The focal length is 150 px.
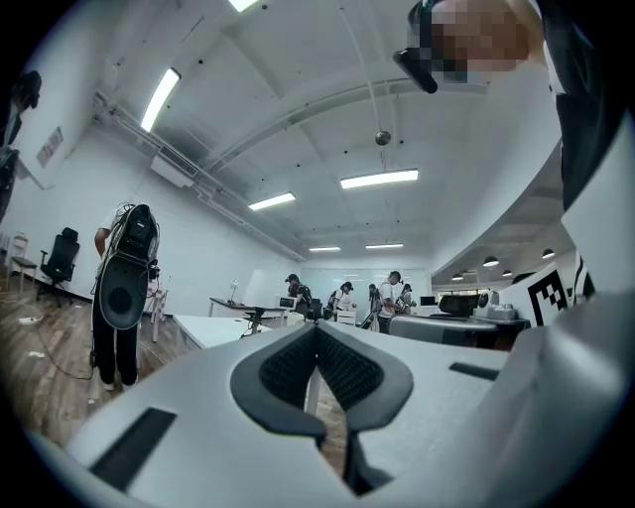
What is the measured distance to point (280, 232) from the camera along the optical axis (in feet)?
18.505

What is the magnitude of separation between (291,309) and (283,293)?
11.096 ft

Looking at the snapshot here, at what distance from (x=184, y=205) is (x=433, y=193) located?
608.4 cm

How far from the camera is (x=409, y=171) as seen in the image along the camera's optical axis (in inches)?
69.60

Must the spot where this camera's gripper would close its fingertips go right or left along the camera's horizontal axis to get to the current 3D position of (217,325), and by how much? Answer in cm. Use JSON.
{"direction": "left", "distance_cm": 66.4}

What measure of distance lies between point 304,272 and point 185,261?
15.011ft

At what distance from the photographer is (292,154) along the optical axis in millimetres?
2607

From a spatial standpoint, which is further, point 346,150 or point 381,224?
point 381,224

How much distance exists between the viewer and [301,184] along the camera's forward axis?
11.342 ft

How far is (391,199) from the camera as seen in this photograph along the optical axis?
3647 mm

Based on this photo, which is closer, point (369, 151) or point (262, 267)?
point (369, 151)

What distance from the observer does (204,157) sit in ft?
7.778

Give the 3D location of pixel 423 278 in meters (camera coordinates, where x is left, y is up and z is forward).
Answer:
(-3.881, -0.922, 4.821)

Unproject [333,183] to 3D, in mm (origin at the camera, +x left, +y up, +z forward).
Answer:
(-386, 1668, 3351)

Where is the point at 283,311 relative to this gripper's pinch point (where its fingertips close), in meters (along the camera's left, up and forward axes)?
(0.648, -1.028, 2.551)

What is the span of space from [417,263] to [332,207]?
12.512 feet

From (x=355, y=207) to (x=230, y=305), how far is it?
3907 mm

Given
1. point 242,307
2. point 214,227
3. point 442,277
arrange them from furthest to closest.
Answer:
point 442,277 → point 214,227 → point 242,307

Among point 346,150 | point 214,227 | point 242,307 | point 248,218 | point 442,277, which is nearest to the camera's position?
point 242,307

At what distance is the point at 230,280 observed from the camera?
3.899 meters

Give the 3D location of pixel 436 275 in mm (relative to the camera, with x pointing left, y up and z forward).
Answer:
(-4728, -882, 5054)

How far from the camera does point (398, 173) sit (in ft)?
6.020

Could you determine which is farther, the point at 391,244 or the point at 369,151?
the point at 391,244

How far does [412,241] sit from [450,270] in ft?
6.158

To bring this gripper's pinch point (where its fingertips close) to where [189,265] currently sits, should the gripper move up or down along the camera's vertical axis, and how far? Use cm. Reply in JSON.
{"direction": "down", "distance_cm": 23.2}

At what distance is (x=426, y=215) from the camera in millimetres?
4089

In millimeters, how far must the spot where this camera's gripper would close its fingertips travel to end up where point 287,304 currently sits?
2775
